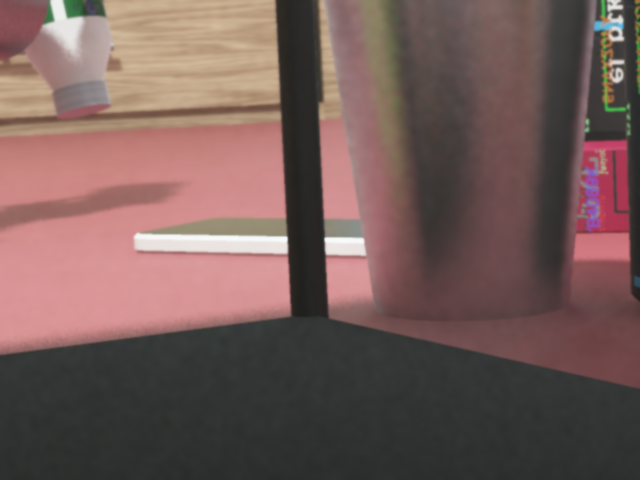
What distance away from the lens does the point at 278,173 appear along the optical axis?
3.934 feet

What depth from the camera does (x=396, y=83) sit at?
21.49 inches

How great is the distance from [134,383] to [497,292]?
0.154m

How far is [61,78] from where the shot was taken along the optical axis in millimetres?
966

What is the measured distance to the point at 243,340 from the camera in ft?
1.616

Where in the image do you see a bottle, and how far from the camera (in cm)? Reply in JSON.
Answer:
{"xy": [74, 56], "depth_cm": 96.2}

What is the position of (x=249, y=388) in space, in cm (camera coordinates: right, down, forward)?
(-1.6, 3.5, 42.4)

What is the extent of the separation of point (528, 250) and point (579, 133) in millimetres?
41

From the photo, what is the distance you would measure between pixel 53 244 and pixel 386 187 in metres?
0.308

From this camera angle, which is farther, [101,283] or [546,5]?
[101,283]

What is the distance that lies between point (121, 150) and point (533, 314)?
102.0 centimetres

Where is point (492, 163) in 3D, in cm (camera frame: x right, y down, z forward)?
(5.2, -2.3, 54.5)

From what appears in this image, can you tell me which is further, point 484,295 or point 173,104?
point 173,104

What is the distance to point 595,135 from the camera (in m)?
0.822

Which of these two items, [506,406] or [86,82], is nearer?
[506,406]

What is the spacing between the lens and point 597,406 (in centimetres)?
38.6

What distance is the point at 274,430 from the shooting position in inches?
14.87

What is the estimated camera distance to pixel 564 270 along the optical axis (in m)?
0.569
